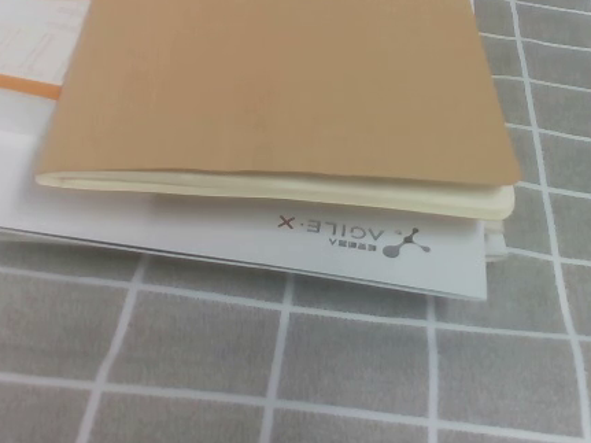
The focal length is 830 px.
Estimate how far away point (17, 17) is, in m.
0.290
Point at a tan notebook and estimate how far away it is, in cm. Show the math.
Location: (280, 37)
Edge pixels: (85, 21), (485, 59)
Size in the image = sqrt((485 - 85)^2 + (59 - 21)^2) = 402 px
True size ≈ 13.9 cm
Depth = focal length * true size / size in the image = 830 * 13.9 / 402 = 28.7 cm
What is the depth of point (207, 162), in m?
0.239
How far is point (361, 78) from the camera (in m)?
0.278
